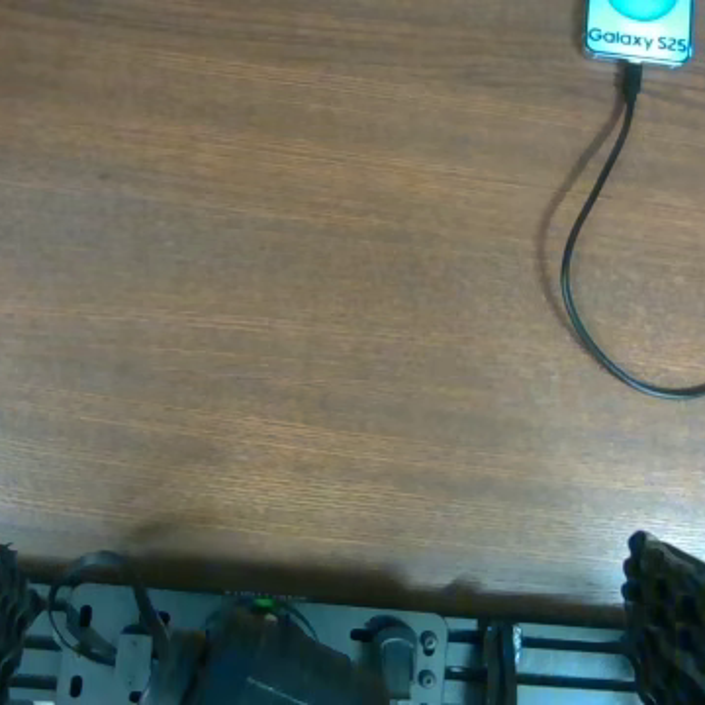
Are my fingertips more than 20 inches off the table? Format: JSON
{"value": false}

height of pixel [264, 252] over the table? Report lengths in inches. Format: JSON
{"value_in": 0.0}

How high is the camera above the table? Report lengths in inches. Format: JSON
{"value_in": 14.7}

